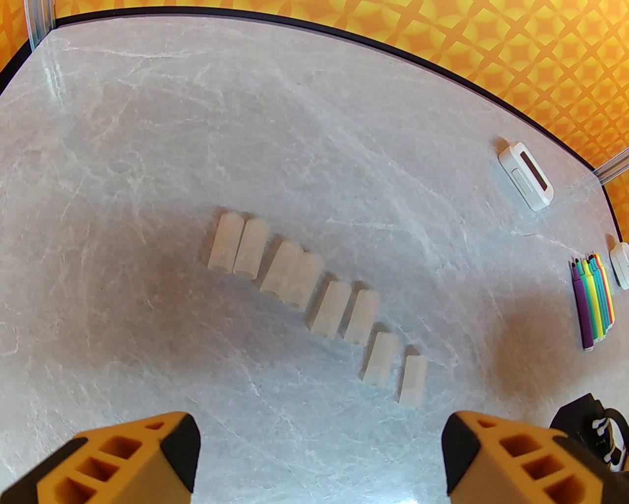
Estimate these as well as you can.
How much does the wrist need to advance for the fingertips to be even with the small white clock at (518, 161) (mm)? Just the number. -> 276
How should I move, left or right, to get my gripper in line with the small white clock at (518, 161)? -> right
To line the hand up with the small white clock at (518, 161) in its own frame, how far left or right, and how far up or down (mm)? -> right 267 / up 45
